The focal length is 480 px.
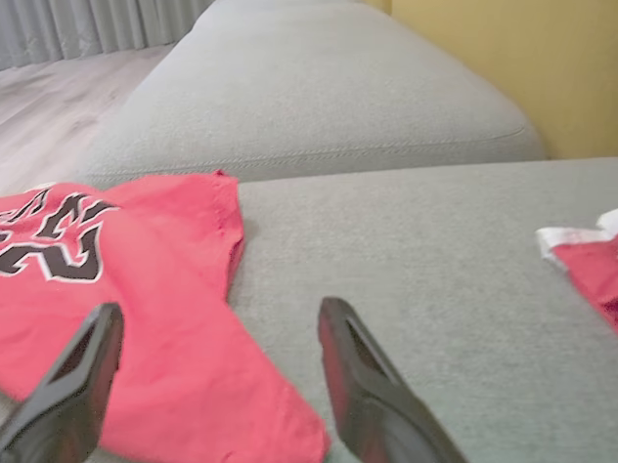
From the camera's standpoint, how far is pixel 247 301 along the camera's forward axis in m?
0.233

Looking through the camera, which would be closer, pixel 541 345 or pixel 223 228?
pixel 541 345

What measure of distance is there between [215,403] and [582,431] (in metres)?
0.124

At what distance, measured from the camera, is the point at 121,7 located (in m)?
3.275

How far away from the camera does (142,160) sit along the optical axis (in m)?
0.547

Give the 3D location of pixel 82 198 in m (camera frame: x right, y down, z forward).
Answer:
(-0.150, -0.023, 0.305)

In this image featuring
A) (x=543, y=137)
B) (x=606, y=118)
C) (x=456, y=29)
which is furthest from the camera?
(x=456, y=29)

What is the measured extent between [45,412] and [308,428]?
0.336ft

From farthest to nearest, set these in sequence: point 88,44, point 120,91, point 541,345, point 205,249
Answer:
point 88,44 → point 120,91 → point 205,249 → point 541,345

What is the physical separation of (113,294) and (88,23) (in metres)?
3.696

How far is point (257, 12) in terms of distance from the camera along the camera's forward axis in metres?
1.434

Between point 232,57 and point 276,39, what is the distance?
0.138 metres

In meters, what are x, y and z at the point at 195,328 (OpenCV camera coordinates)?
(-0.046, 0.040, 0.192)

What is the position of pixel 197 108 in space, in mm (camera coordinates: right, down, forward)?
(-144, -158, 622)

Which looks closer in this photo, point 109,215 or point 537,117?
point 109,215

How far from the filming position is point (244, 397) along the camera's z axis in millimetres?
163

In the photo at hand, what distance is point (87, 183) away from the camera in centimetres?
54.4

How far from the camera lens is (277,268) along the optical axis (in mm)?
258

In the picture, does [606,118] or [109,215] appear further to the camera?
[606,118]

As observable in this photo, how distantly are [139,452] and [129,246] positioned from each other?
0.120 meters

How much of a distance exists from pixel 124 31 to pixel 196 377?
3713 millimetres

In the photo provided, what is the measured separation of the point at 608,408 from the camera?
18.2 centimetres

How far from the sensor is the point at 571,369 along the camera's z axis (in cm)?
19.8
